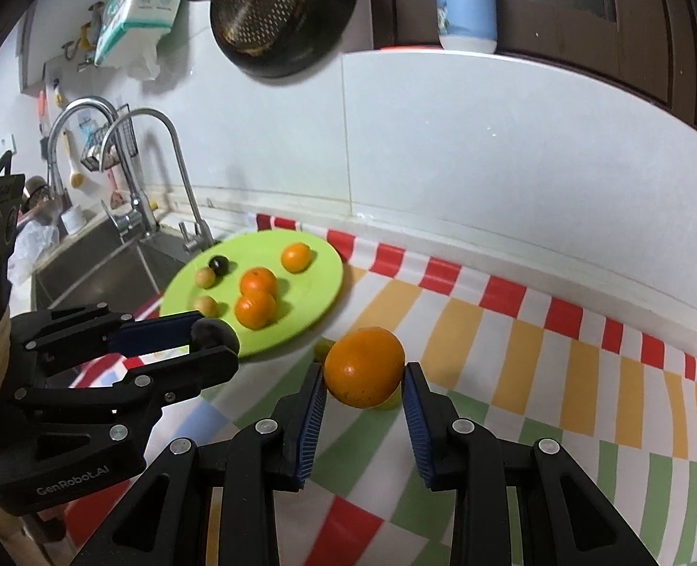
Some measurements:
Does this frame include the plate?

Yes.

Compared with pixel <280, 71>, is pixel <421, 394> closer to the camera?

Yes.

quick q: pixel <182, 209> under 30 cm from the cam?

No.

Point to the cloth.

<527, 346>

